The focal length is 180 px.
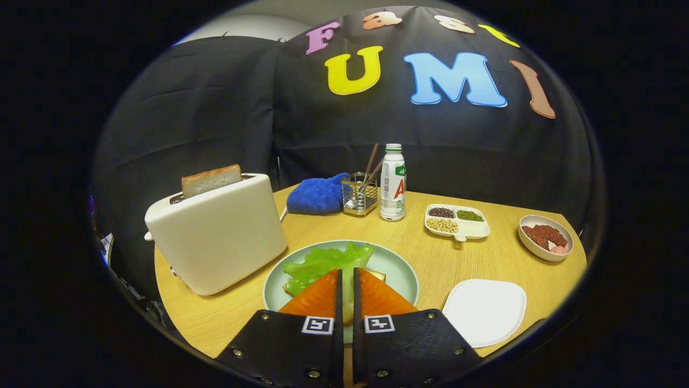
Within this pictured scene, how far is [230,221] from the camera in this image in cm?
20.2

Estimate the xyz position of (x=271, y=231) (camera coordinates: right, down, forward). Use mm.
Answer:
(-131, 60, 269)

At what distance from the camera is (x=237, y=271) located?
0.213 metres

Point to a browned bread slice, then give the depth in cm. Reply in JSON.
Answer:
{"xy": [211, 180], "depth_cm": 21.4}

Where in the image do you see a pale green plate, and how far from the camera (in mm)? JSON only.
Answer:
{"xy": [401, 269], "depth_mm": 229}

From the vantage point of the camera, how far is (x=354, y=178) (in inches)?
20.64

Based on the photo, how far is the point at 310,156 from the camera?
863 millimetres

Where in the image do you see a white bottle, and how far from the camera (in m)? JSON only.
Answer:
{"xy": [393, 183], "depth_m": 0.390}

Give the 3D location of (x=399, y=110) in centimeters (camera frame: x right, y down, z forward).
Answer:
(18.4, -38.5, 56.0)

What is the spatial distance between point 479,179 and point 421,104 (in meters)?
0.368

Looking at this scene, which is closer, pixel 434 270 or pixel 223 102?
pixel 434 270

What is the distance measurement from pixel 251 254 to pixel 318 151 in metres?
0.696

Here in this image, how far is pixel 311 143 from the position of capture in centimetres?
83.0

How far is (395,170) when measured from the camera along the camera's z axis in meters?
0.379

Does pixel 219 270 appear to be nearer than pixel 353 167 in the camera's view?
Yes

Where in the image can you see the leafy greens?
[323, 264]

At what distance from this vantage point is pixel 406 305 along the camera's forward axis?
8.1 cm

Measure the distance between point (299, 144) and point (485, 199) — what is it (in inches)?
35.88

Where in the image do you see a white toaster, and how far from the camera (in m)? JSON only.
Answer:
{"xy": [220, 234], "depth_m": 0.190}

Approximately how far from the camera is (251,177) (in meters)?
0.261

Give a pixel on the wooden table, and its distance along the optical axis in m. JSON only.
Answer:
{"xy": [484, 258], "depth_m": 0.239}

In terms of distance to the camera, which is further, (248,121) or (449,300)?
(248,121)

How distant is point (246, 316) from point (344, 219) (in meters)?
0.350
